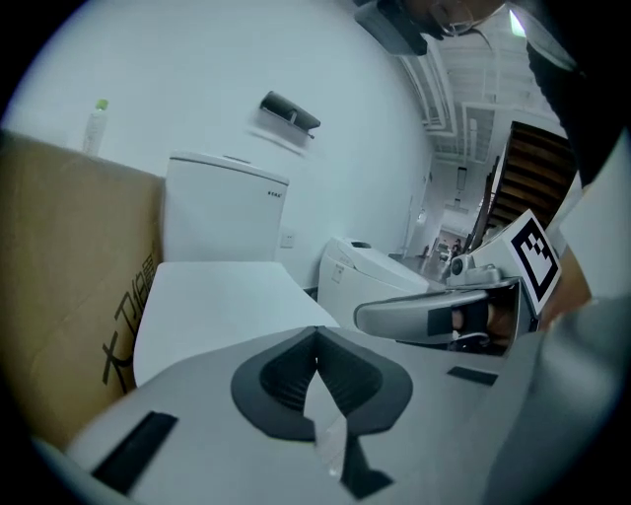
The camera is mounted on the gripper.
Input: Please report the distance between the lens and the point at column 378, row 233.
1. 28.1in
2. 59.5in
Output: 2
Input: Distance between the point at column 213, row 309 and the point at column 217, row 333 please
1. 1.1in
2. 4.2in
3. 2.2in
4. 0.6in
Output: 3
Input: I'd like the distance from the camera to the point at column 384, row 207.
1. 56.4in
2. 122.3in
Output: 1
Input: Checking: how far is the point at column 289, row 223 from my camera right now?
1. 31.7in
2. 16.2in
Output: 1
